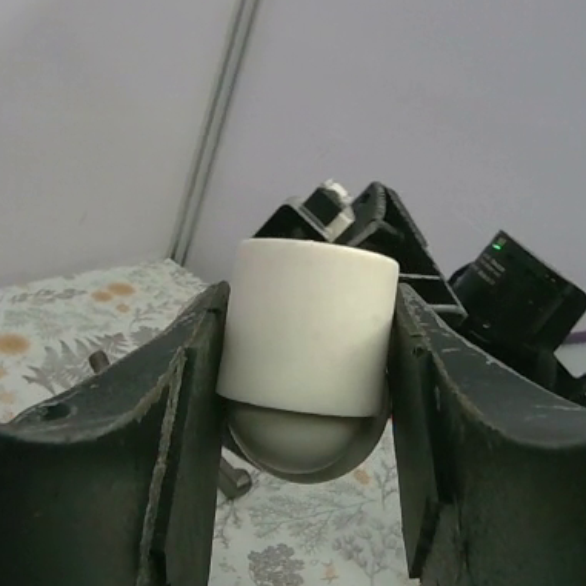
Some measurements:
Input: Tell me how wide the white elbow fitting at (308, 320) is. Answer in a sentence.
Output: Width-wise, the white elbow fitting at (308, 320) comes in at 3.3 centimeters.
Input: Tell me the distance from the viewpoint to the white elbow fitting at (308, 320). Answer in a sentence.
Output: Relative to the camera, the white elbow fitting at (308, 320) sits at a depth of 11.7 centimeters.
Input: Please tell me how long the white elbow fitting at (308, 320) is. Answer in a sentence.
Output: Measured along its longest side, the white elbow fitting at (308, 320) is about 5.0 centimeters.
